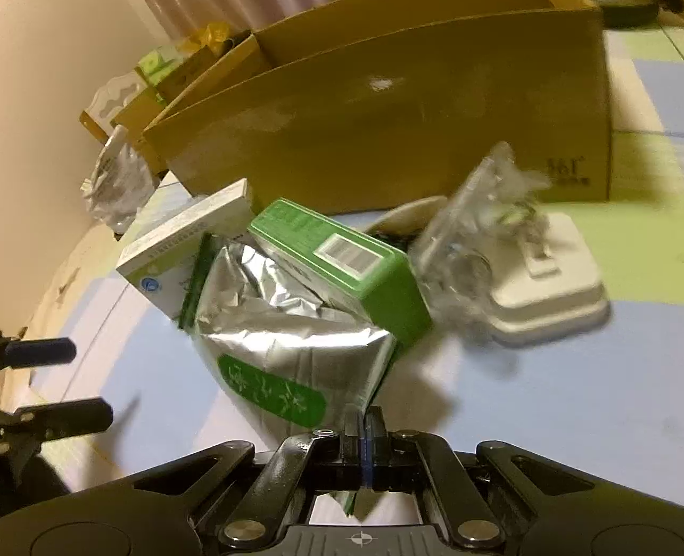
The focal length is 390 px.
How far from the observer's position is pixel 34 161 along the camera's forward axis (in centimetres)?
125.9

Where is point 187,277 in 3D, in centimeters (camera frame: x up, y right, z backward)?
(0.2, -11.8, -28.9)

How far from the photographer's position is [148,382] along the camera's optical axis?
11.03 inches

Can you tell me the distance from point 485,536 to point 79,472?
1.113ft

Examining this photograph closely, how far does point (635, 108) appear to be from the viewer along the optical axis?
0.256m

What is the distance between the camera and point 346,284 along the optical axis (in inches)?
6.92

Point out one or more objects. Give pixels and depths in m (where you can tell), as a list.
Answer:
- white adapter (547, 282): 0.166 m
- silver-green foil pouch (282, 335)
- green medicine box (340, 266): 0.184 m

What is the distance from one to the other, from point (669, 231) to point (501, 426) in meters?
0.159

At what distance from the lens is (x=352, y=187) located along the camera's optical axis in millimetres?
282

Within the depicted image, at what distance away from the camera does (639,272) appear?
17.4cm

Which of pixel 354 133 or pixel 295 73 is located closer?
pixel 295 73

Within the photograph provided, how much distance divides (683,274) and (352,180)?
0.223m

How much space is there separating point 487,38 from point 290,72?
113 mm

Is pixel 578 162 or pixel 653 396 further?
pixel 578 162

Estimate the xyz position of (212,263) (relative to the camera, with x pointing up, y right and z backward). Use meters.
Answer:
(0.010, -0.083, -0.246)

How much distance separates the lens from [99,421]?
170 millimetres

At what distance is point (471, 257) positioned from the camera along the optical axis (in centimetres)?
16.6

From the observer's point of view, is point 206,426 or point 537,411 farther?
point 206,426
